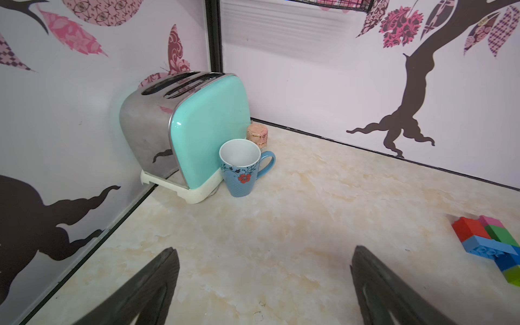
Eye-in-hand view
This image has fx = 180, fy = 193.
Operator: If a crop mistakenly cut the toaster seen at (181, 115) out of the photo, which half was kept, left or right?
Robot: right
Operator: With the picture turned half a revolution, where would the gripper lie relative to the toaster seen at (181, 115), left or right?
Robot: left
